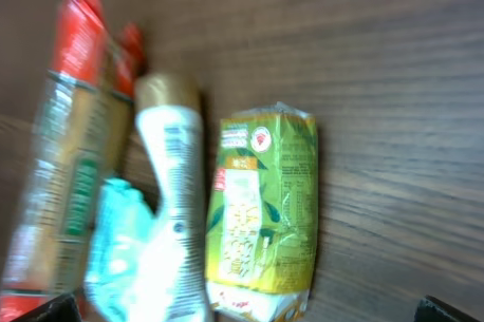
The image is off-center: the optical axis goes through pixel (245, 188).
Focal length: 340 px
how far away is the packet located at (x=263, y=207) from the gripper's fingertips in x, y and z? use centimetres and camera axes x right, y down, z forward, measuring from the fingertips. (1.1, -2.4, 10.9)
